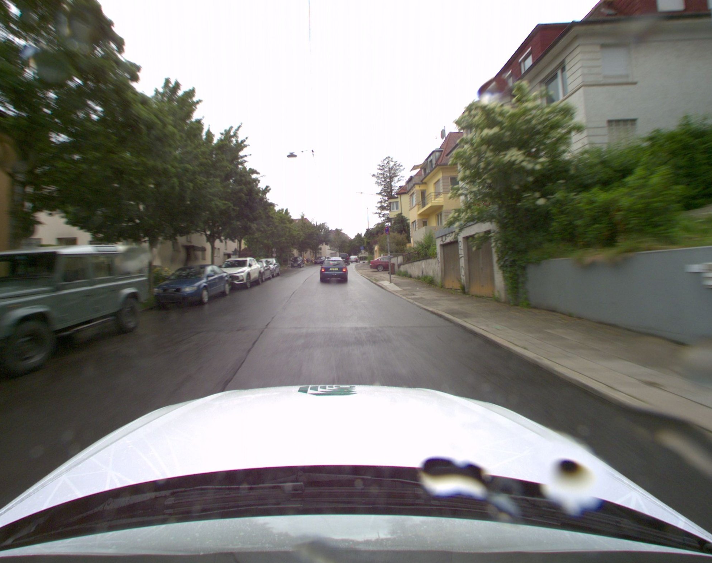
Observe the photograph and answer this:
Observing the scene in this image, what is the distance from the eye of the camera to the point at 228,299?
13.2 m

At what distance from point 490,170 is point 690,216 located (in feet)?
14.4

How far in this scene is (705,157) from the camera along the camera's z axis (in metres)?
11.1

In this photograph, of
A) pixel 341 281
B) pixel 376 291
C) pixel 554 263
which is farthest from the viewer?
pixel 341 281

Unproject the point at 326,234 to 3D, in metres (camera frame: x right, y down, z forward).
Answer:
(-6.30, -9.47, 70.62)

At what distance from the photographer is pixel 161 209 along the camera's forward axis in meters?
13.6

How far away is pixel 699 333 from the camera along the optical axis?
5.73 m

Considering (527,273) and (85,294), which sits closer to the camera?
(85,294)

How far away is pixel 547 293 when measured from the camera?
9026 mm

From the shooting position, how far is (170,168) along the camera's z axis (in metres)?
10.2

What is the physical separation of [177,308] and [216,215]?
31.4 ft

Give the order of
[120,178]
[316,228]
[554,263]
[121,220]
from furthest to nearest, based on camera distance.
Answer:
[316,228]
[121,220]
[120,178]
[554,263]

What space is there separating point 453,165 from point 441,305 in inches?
164

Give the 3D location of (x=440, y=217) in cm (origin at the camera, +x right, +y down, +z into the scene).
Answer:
(776, -601, 3349)

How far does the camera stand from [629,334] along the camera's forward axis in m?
6.63

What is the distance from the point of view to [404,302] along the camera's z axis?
1186 centimetres

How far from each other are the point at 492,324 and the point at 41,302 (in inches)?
320

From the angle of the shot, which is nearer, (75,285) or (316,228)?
(75,285)

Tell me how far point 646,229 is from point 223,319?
894 cm

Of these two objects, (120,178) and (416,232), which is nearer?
(120,178)

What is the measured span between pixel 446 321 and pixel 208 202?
10815 millimetres

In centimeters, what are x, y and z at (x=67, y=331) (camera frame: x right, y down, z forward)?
(-506, 87, 572)

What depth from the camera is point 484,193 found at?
9760mm
